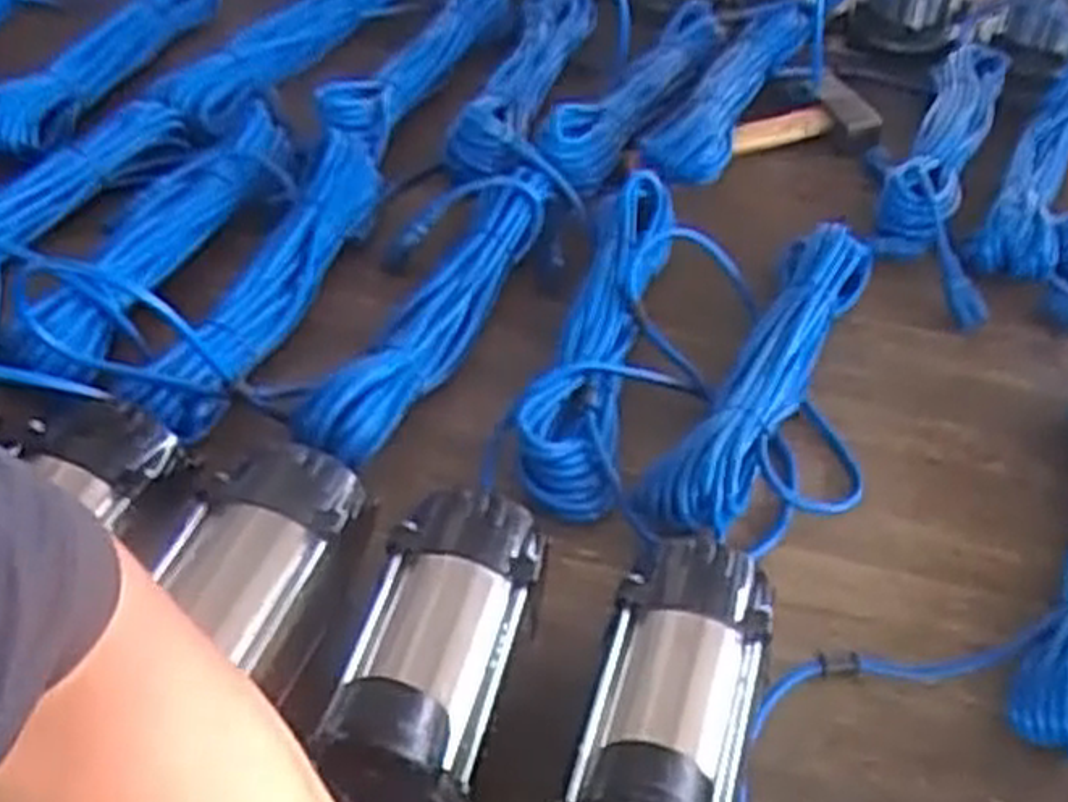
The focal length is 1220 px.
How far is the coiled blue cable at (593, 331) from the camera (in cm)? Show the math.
Edge pixels: (638, 170), (560, 520)
Physical size ~ 26.7 cm
Apparent size = sqrt((638 - 560)**2 + (520 - 170)**2) = 359 px
Distance from the camera = focal length * physical size / apparent size = 1220 * 26.7 / 359 = 90.7 cm
